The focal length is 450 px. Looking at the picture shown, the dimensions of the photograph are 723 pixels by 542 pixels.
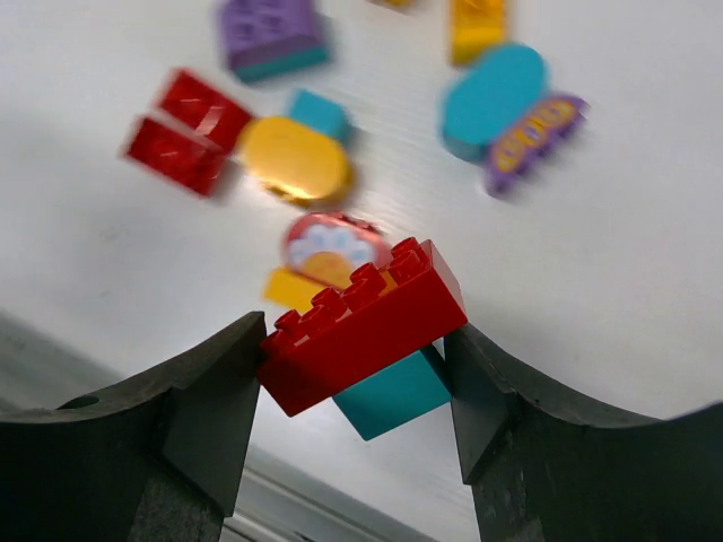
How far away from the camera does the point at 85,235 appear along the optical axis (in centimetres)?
30.1

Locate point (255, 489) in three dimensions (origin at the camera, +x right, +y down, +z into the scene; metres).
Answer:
(-0.076, 0.145, 0.289)

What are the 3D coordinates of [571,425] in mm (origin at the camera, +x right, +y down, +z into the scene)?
(26, 21, 58)

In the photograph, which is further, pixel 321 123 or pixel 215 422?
pixel 321 123

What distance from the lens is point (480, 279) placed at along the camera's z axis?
266 mm

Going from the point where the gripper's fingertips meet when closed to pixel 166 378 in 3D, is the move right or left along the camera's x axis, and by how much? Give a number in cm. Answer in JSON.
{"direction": "left", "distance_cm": 3.6}

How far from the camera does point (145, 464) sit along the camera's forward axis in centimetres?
7.1

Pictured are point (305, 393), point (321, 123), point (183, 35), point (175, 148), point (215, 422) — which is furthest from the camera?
point (183, 35)

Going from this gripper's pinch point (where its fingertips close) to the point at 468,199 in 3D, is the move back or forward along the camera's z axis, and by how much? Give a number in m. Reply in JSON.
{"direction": "forward", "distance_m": 0.119}

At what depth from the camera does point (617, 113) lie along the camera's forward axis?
25.8 centimetres

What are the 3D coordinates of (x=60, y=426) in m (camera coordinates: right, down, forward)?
(-0.037, 0.019, 0.053)

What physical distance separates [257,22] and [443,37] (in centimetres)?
11.2

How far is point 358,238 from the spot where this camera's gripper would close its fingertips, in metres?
0.102

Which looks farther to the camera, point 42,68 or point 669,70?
point 42,68

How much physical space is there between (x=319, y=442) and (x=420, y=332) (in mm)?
186

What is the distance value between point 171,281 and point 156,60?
151 mm

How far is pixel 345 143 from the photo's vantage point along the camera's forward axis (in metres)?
0.273

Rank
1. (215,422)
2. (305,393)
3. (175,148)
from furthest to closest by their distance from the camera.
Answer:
(175,148) → (305,393) → (215,422)

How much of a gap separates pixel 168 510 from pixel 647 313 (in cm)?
26.2

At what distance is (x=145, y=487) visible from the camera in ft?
0.233

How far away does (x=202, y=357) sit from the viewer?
10.3cm

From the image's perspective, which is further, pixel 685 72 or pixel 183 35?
pixel 183 35

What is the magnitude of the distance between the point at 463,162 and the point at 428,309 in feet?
0.566

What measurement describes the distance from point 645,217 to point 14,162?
41.8 cm

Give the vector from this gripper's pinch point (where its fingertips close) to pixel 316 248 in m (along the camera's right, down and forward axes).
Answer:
(-0.025, -0.030, 0.099)

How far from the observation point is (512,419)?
7.7 cm

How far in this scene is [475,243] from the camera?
267 mm
